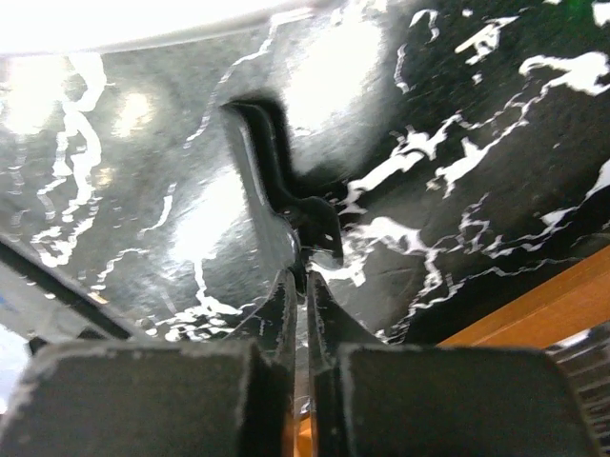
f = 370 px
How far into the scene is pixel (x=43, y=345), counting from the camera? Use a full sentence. Pixel (x=43, y=345) sits 34.5 cm from the camera.
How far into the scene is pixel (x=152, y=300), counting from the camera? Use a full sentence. Pixel (x=152, y=300) sits 24.6 cm from the camera.
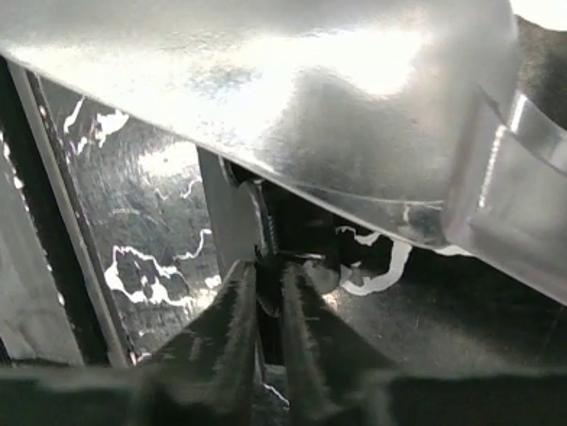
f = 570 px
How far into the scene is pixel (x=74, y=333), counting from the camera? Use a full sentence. Pixel (x=74, y=333) sits 26.9 cm from the camera.
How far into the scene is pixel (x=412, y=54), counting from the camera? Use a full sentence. Pixel (x=412, y=54) sits 8.0 cm from the camera.
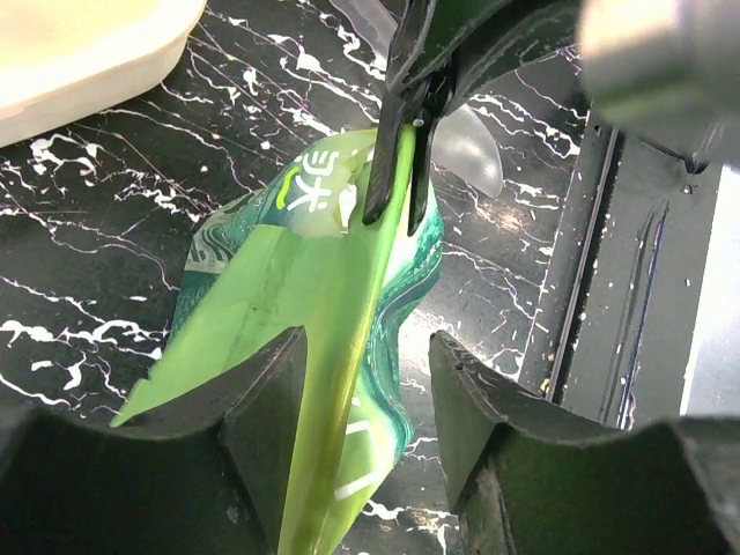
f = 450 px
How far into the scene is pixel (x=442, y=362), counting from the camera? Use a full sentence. Pixel (x=442, y=362) sits 12.4 cm from the camera.
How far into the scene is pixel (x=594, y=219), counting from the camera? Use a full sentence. Pixel (x=594, y=219) sits 42.0 cm from the camera.
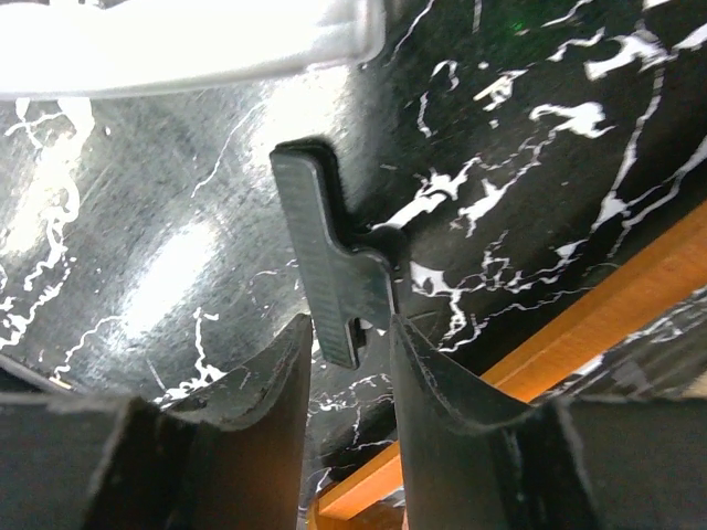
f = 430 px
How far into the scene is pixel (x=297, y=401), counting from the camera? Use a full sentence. Pixel (x=297, y=401) sits 10.4 cm from the camera.
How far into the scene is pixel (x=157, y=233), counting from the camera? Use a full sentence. Pixel (x=157, y=233) sits 17.8 cm from the camera.
